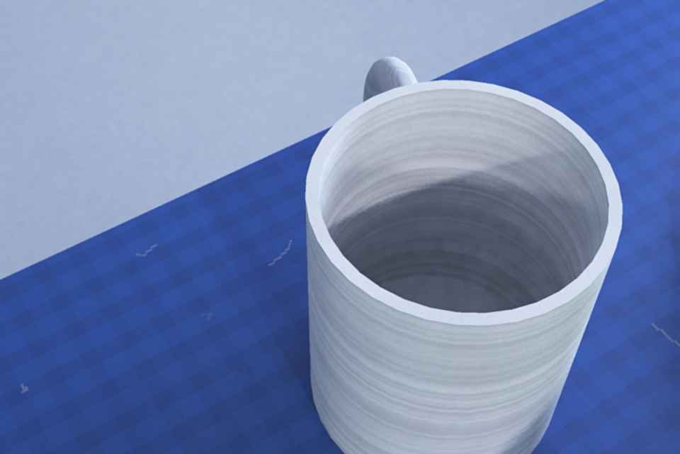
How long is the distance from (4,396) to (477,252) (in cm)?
14.6

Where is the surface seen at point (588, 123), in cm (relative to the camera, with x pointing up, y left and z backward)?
(3.7, -8.9, -36.3)

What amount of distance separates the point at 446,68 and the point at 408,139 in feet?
4.128

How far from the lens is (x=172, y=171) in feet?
4.493

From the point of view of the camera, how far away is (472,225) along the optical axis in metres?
0.293

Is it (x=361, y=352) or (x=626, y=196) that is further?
(x=626, y=196)

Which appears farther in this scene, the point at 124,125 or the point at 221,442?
the point at 124,125

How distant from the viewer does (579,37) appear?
391 mm

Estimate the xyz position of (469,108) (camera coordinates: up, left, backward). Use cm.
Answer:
(3.0, -3.3, -25.7)

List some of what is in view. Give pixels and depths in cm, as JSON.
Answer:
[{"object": "mug", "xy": [454, 242], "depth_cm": 30.2}]

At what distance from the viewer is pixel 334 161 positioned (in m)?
0.246

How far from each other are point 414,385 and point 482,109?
0.073 m

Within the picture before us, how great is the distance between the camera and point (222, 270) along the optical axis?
1.057 ft

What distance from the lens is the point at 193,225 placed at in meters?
0.333

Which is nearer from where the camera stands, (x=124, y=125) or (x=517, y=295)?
(x=517, y=295)

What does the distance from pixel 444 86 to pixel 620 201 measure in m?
0.053

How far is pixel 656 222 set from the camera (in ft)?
1.101

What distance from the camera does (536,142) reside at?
0.256m
